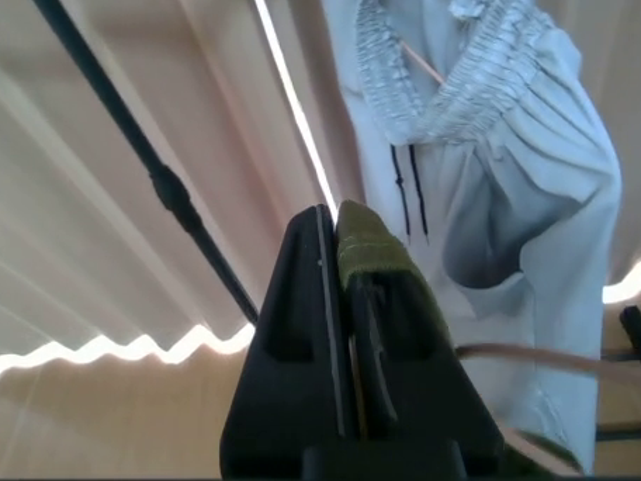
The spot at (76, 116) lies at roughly 70.5 centimetres from the camera.
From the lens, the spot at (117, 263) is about 102.8 centimetres away.
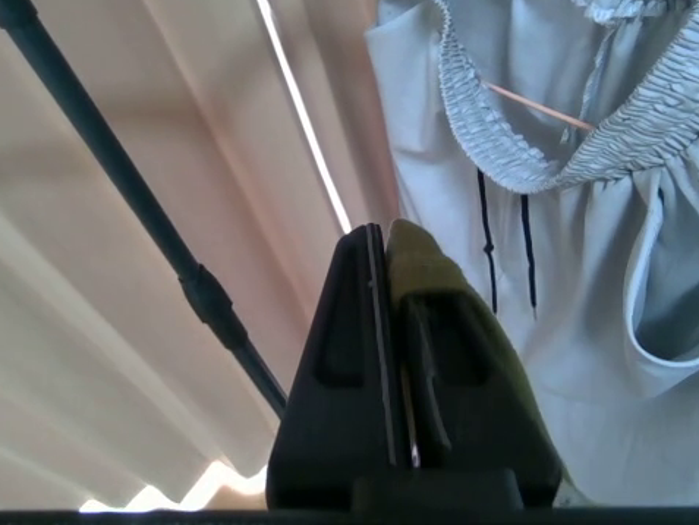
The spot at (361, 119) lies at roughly 54.3 centimetres from the camera.
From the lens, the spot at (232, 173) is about 64.5 centimetres away.
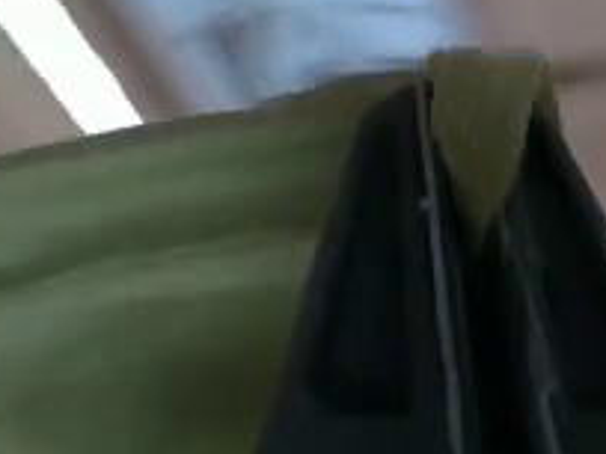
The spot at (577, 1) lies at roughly 91.3 centimetres from the camera.
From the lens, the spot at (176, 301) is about 14.6 centimetres away.
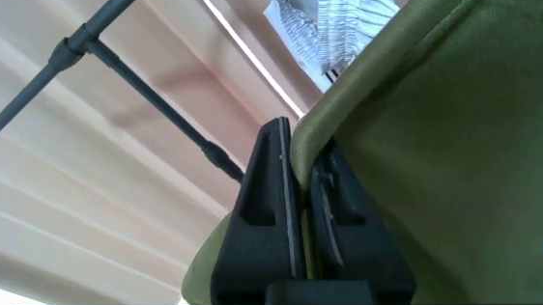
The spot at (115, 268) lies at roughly 120.1 centimetres from the camera.
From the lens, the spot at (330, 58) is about 35.8 centimetres away.
